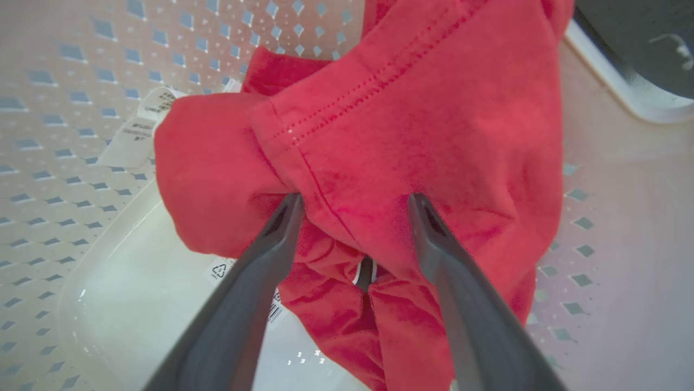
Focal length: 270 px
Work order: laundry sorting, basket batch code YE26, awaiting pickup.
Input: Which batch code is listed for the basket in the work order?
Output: The basket's batch code is YE26.
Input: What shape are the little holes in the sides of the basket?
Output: Diamond-shaped
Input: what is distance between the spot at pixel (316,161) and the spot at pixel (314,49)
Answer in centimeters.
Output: 7.6 centimetres or so.
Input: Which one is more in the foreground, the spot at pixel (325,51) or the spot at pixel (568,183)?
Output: The spot at pixel (568,183) is in front.
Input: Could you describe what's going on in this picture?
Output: A gripper with two dark fingers is reaching down over a crumpled piece of red fabric with visible stitching. The fabric lies in a pale plastic basket with perforated sides, and parts of a white label or tag show beside it.
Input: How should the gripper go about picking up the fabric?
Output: Pinch a raised fold of the cloth gently and lift it slowly so it doesn't snag on the basket.
